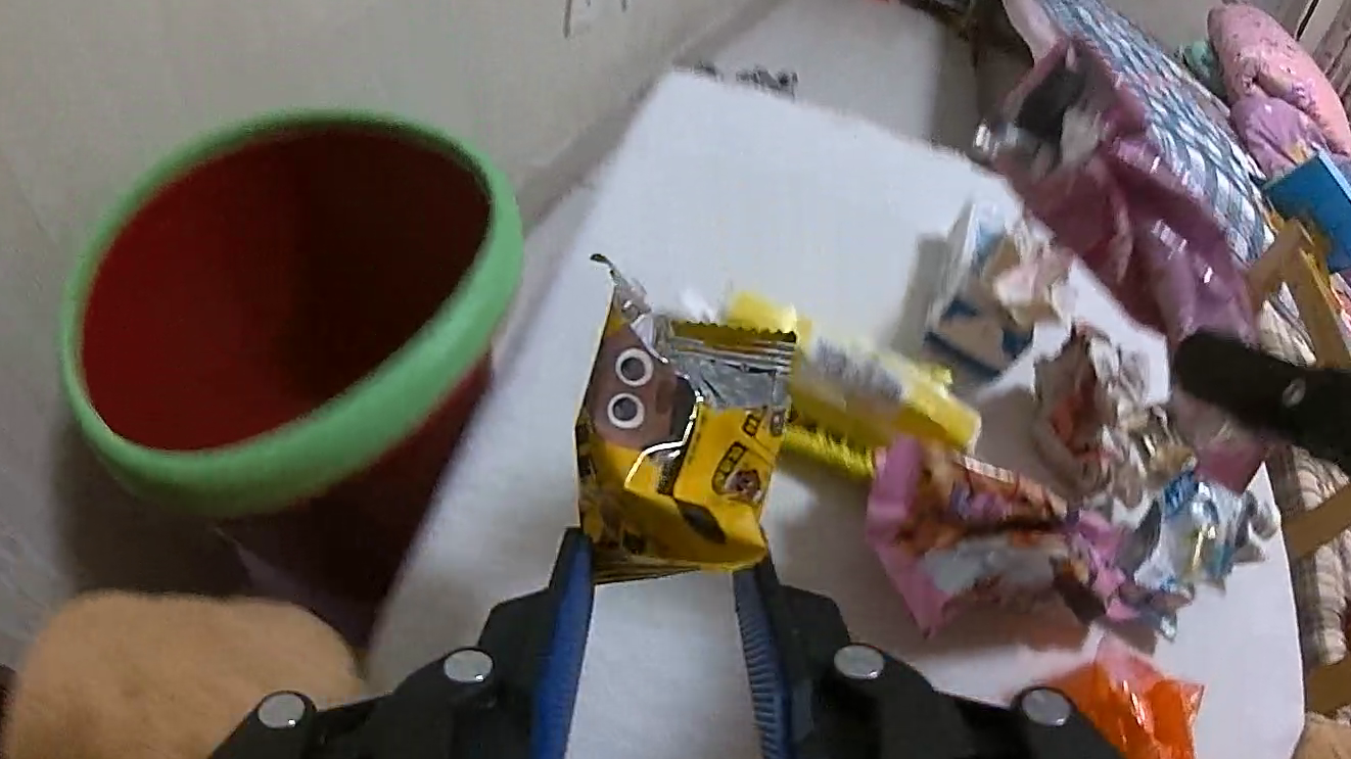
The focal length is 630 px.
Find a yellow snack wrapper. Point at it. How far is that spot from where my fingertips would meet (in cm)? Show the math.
Where the fingertips would meet: at (665, 552), depth ≈ 13.1 cm
Yellow snack wrapper: at (679, 431), depth ≈ 11.5 cm
Ahead = object depth - fingertip depth = 11.5 - 13.1 = -1.6 cm
Right of the fingertips ≈ 0.3 cm
Down from the fingertips ≈ -2.7 cm
Straight-line distance = √(ahead² + right² + down²) = √((-1.6)² + 0.3² + (-2.7)²) = 3.2 cm
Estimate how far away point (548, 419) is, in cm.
25.1
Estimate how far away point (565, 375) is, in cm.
26.4
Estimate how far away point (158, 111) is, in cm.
29.2
